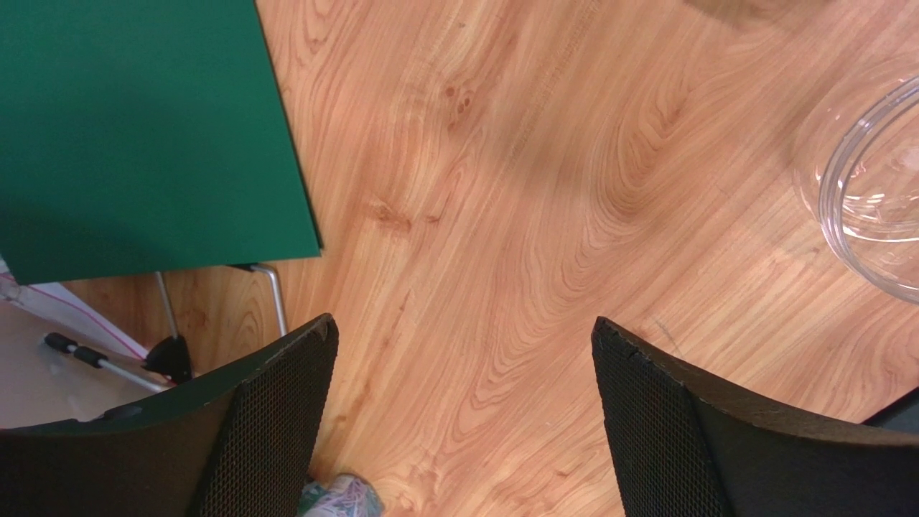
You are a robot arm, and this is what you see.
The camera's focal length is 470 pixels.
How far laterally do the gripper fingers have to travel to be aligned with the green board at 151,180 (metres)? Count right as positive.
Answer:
-0.23
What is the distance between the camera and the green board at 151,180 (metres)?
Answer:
0.34
